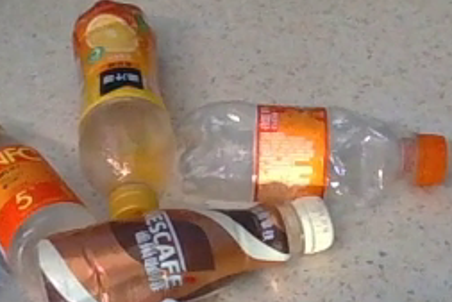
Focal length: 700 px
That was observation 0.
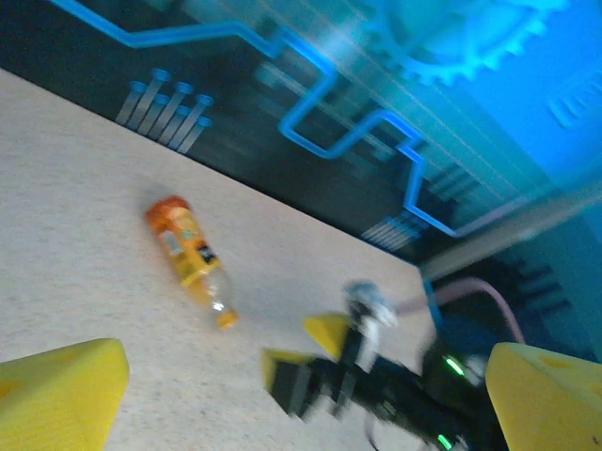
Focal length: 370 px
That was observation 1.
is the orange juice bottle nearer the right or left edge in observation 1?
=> Left
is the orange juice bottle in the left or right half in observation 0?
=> Left
